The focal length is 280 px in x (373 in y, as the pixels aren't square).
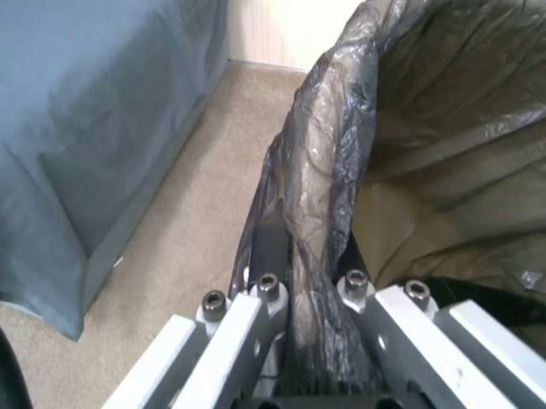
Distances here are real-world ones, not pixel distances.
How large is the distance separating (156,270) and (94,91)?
288 millimetres

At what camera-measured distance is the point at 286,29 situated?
2.932 feet

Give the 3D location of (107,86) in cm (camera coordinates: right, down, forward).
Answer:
(-25.8, -14.6, 44.0)

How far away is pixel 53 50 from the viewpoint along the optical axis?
16.86 inches

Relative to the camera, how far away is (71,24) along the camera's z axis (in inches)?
18.67

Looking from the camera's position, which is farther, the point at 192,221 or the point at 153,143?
the point at 192,221

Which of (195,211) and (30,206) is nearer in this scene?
(30,206)

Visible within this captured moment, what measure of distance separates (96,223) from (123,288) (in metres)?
0.17

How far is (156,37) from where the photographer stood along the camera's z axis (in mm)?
529

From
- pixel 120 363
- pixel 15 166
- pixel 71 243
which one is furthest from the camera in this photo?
pixel 120 363

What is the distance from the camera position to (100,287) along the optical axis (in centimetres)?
57.4

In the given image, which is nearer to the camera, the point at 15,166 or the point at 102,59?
the point at 15,166

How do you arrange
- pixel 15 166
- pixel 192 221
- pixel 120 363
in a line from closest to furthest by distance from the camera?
pixel 15 166, pixel 120 363, pixel 192 221

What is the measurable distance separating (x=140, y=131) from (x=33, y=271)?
24.1 cm

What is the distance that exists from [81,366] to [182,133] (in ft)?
1.35

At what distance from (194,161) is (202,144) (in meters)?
0.06

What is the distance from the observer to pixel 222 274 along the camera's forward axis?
58.0 centimetres

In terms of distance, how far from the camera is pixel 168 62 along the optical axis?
0.57m

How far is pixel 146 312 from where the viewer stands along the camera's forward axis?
547 millimetres

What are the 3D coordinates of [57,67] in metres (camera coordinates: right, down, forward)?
(-0.310, -0.156, 0.405)

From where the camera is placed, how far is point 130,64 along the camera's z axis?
0.48 metres

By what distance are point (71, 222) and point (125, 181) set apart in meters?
0.12

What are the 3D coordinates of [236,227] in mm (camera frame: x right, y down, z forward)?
(-79, 30, 640)
